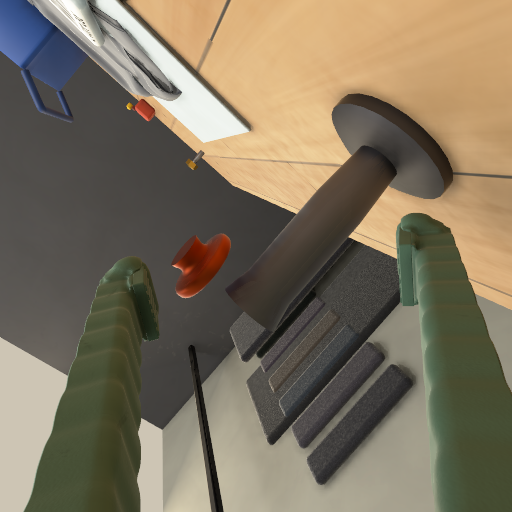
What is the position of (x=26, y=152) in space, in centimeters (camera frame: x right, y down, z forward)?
(-130.9, -59.0, 224.9)

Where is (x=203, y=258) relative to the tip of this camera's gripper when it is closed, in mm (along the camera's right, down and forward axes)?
(-41, -5, 3)

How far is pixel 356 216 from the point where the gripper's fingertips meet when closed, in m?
0.06

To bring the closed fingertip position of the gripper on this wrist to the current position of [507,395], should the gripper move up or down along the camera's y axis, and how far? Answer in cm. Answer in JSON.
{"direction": "down", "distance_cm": 2.4}

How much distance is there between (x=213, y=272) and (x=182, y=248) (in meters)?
0.04

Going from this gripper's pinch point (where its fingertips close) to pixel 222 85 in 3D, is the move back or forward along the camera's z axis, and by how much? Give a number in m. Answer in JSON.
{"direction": "forward", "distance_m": 0.213}

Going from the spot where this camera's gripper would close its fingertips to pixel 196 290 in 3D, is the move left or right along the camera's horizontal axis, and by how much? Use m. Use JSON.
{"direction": "left", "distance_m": 0.045}

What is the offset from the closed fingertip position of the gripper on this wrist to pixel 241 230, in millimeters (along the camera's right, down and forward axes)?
(-107, -178, 2417)

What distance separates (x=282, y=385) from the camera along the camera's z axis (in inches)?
81.55

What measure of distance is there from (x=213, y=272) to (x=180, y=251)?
0.113ft

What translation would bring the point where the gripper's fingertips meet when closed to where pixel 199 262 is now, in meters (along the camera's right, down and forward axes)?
(-0.044, -0.003, 0.003)

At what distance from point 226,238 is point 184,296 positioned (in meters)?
0.04

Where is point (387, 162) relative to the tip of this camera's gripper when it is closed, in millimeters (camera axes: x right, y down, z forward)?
(72, -65, 12)

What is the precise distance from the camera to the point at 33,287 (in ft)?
8.00

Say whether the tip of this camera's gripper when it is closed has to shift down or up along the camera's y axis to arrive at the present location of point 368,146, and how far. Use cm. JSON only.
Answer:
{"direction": "up", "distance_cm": 7.6}

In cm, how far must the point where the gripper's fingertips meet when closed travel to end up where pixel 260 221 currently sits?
244.4

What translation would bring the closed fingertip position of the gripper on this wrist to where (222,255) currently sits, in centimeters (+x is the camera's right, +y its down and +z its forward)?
(-2.9, -0.7, -0.2)

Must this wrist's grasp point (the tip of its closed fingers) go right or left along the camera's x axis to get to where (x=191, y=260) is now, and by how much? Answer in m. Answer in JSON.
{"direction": "left", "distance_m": 0.048}

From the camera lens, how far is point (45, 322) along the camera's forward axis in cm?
250.6

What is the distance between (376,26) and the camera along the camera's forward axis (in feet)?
0.57
